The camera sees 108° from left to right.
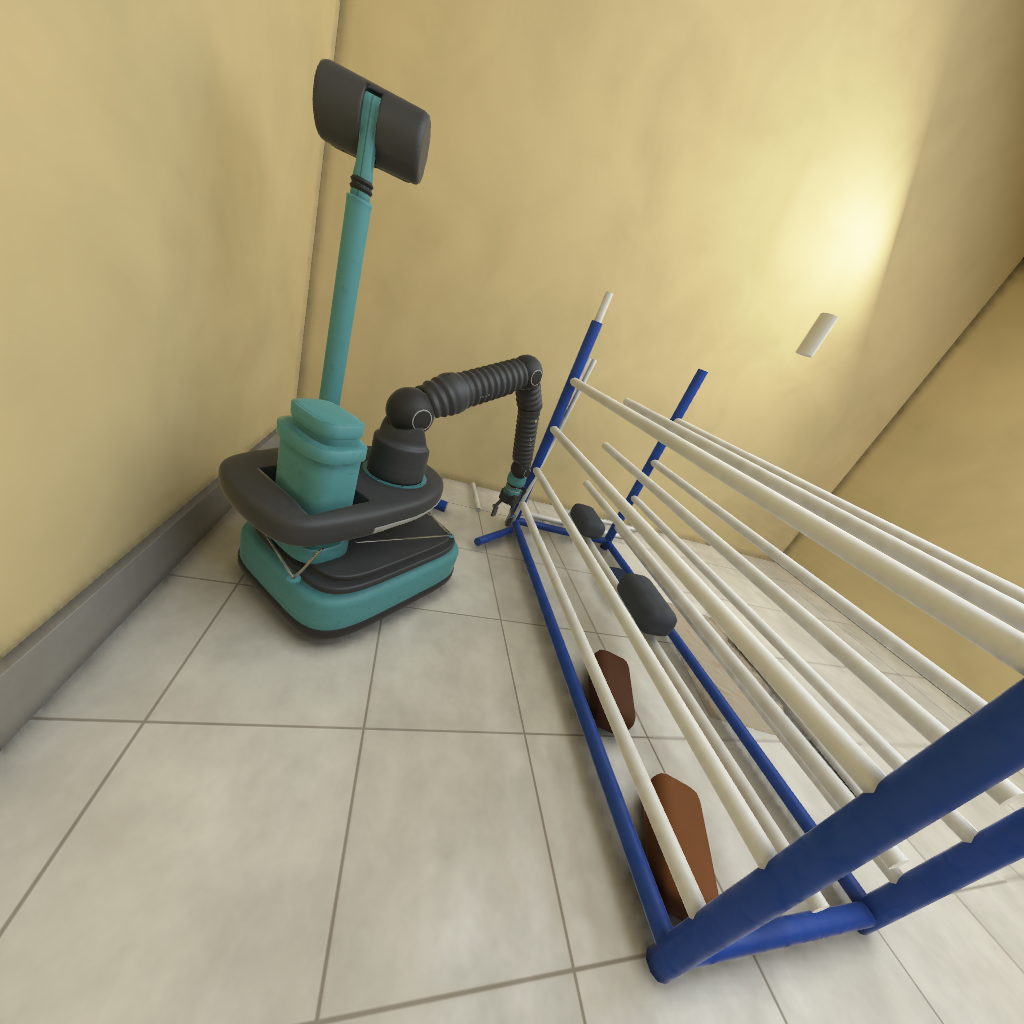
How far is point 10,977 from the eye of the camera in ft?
1.336

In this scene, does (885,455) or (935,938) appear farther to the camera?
(885,455)

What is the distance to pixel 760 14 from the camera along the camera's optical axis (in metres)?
1.314

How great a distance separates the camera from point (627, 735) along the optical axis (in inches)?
30.72

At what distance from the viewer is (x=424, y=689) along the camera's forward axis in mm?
878

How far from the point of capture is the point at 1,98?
0.388 metres

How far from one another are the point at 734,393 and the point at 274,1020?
2.520 m

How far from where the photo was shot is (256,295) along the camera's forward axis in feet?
3.445

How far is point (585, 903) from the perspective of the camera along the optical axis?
640mm

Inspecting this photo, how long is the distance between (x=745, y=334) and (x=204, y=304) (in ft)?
7.171

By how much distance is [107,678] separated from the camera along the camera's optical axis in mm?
674

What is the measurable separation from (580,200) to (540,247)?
223mm

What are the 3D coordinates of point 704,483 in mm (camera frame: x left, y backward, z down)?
(-1193, -2301, -177)

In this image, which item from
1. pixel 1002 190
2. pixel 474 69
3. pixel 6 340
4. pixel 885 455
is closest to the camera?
pixel 6 340

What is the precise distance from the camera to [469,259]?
1515 mm

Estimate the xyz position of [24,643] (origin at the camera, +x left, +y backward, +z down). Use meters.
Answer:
(0.740, -0.564, 0.200)

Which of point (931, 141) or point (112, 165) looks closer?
point (112, 165)

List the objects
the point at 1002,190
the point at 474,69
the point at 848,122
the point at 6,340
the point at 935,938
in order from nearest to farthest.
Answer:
the point at 6,340, the point at 935,938, the point at 474,69, the point at 848,122, the point at 1002,190

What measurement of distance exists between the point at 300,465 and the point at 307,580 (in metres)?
0.259

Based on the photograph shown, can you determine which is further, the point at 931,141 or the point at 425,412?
the point at 931,141

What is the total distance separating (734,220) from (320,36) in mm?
1618

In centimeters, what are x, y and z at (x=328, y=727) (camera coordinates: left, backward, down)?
(36.3, -73.4, 42.6)

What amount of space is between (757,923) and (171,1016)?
0.711m
